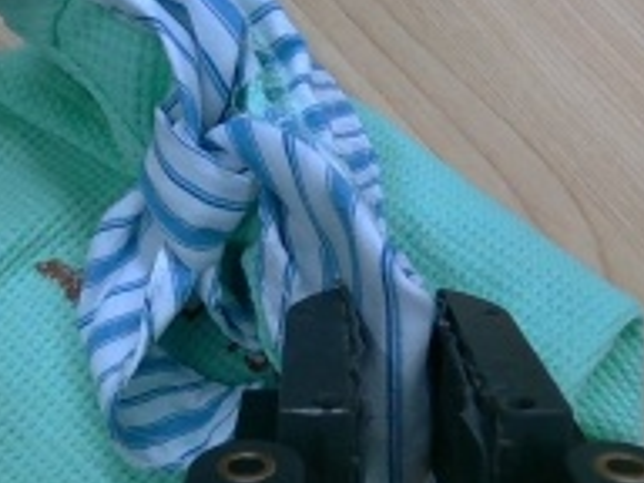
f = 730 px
Measured from the camera, the farther of the point at (431,182) and the strip at (212,176) is the point at (431,182).
Between the point at (431,182) and the strip at (212,176), the distance is 2.8 inches.
The estimated depth of the point at (78,266) from the camera is 6.3 inches.
From the camera's viewpoint, the farther of the point at (306,249) and the point at (451,155) is the point at (451,155).
The point at (417,209) and the point at (306,249) sit about 2.4 inches from each other.
From the lens, the point at (404,316) is about 3.5 inches away.
